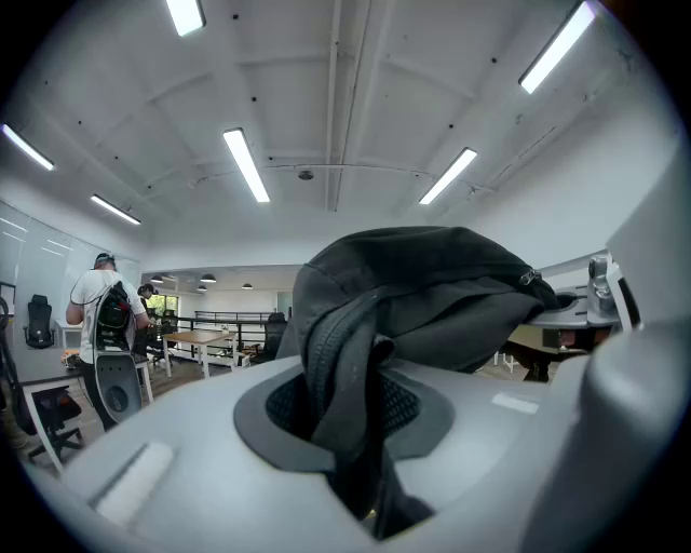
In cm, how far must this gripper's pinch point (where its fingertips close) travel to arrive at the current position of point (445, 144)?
330.3

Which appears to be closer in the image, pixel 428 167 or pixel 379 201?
pixel 428 167

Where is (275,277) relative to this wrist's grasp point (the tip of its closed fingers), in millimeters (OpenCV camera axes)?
(-2394, 53, 5553)

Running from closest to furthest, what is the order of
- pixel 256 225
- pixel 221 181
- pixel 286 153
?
pixel 286 153, pixel 221 181, pixel 256 225

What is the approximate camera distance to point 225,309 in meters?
5.19

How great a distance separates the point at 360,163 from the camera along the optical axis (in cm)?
251.8

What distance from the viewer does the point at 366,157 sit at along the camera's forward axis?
2.39 m

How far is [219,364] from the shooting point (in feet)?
8.97

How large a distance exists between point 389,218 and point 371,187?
1.07m

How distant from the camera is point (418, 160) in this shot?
2.37 meters

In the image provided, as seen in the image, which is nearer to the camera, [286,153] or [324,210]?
[286,153]

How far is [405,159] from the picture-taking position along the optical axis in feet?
7.82

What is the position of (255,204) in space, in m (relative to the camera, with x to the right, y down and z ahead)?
(-2.103, -1.699, 3.526)

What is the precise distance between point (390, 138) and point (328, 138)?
0.95m

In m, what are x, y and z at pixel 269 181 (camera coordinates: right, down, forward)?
(-1.464, -1.873, 2.887)

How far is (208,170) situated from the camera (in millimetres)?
2254

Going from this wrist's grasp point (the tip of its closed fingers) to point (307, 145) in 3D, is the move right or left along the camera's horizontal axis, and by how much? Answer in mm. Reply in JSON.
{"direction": "left", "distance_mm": 556}

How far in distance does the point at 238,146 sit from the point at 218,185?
218.6cm

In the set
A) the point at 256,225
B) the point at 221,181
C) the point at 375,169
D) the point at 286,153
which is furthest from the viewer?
the point at 256,225

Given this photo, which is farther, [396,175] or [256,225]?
[256,225]

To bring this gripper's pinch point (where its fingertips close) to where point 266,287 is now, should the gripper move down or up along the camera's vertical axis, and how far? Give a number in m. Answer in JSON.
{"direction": "down", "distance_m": 0.439}

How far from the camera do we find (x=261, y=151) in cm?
216.3

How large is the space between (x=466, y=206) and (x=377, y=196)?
7.297 ft

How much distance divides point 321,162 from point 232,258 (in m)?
2.76

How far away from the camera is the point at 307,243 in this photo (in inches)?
140.84

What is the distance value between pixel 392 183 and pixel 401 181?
181mm

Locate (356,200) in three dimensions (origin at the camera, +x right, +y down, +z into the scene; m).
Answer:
(0.357, -1.733, 3.609)
